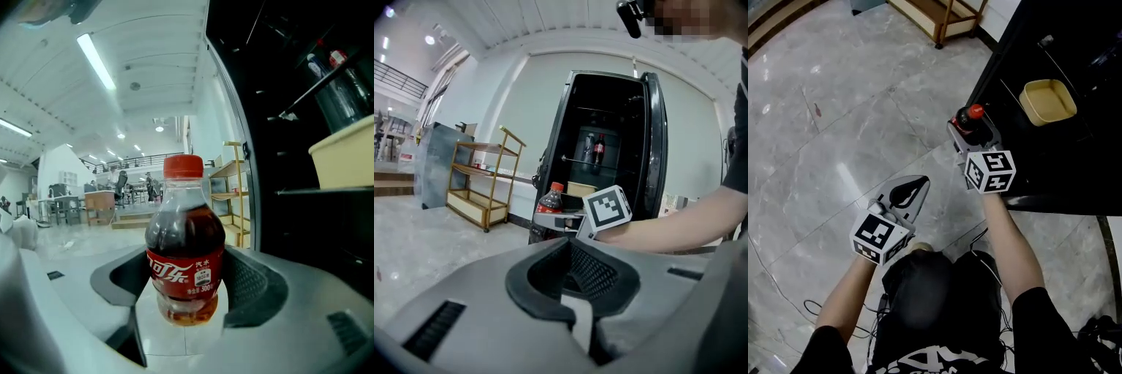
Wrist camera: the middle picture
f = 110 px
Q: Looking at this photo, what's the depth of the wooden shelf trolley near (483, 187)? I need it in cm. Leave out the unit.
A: 113.6
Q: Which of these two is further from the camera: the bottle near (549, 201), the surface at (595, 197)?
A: bottle near (549, 201)
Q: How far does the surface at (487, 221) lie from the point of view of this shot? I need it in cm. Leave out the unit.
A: 77.9
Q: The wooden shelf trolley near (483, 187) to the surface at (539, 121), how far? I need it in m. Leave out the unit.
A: 1.003
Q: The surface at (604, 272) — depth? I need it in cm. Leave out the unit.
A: 5.9
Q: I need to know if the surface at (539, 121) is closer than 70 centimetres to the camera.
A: no
